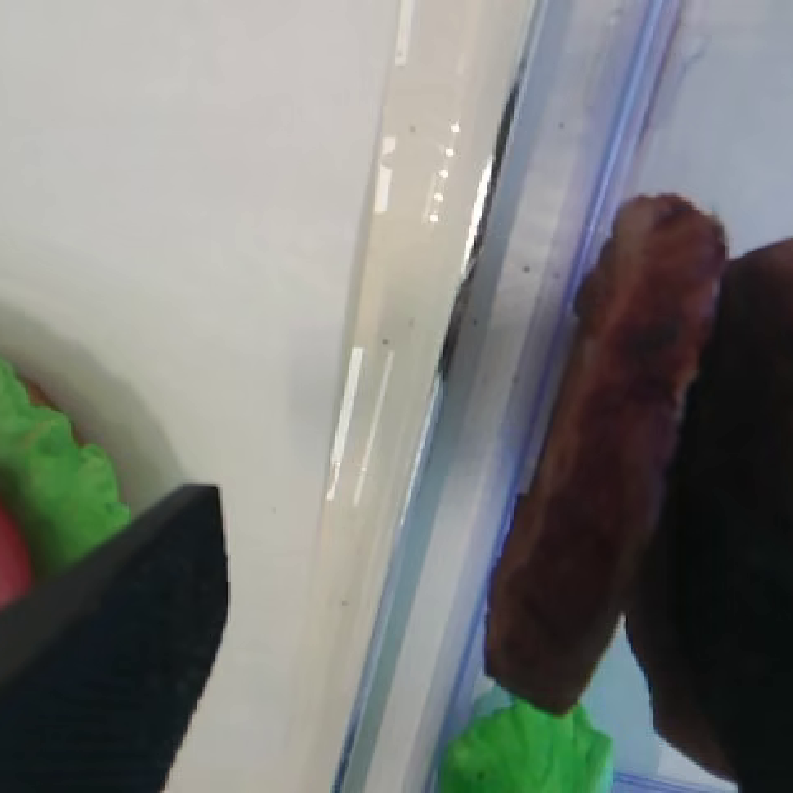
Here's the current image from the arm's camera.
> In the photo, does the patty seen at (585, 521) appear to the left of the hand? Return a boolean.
False
